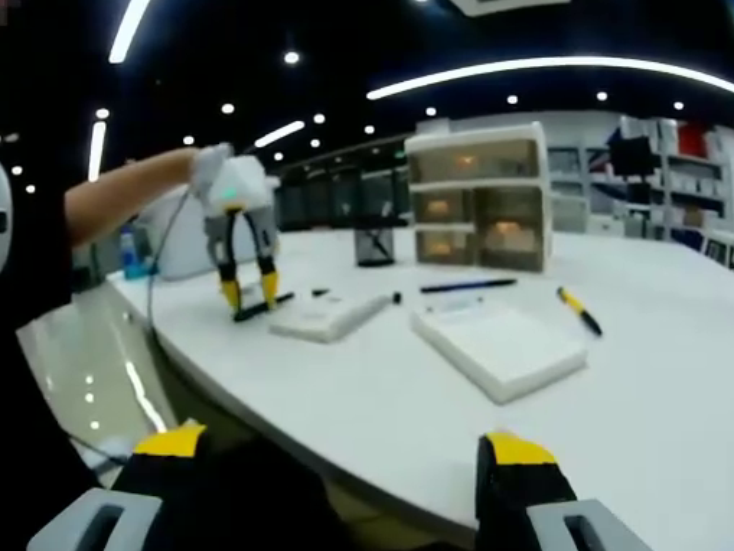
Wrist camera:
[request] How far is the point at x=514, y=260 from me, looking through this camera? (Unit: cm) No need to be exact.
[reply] 42 centimeters
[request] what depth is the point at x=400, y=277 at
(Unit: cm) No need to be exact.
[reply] 49 centimeters
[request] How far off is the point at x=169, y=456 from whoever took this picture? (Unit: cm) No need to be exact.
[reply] 7 centimeters
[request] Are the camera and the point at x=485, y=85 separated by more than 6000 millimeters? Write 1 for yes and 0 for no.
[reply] 0
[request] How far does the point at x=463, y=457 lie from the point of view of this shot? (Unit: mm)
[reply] 123 millimeters
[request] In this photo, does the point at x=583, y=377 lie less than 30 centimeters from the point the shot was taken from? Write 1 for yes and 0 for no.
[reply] 1
